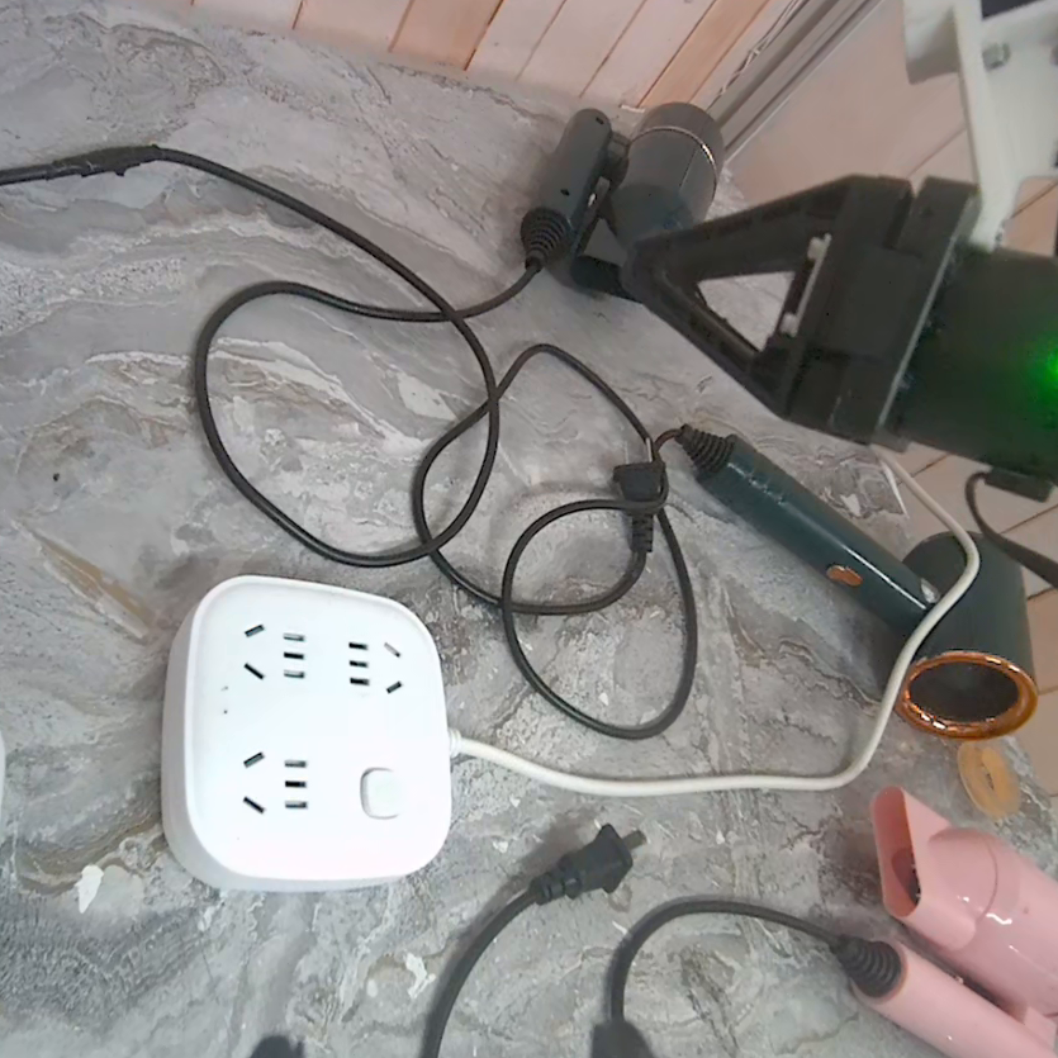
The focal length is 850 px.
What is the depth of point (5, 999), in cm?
23.9
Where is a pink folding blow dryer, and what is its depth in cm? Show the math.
Position in the image: (1040, 952)
Edges: (926, 1039), (1034, 866)
Apparent size = √((1034 - 926)² + (1039 - 866)²) = 204 px
Real size ≈ 9.6 cm
Distance from the camera = focal length · real size / apparent size = 850 · 9.6 / 204 = 40.0 cm
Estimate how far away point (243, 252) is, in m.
0.389
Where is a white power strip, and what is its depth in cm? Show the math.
Position in the image: (305, 677)
Edges: (306, 582), (306, 888)
Apparent size = 888 - 582 = 306 px
Real size ≈ 9.7 cm
Distance from the camera = focal length · real size / apparent size = 850 · 9.7 / 306 = 26.9 cm
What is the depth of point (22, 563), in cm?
28.6
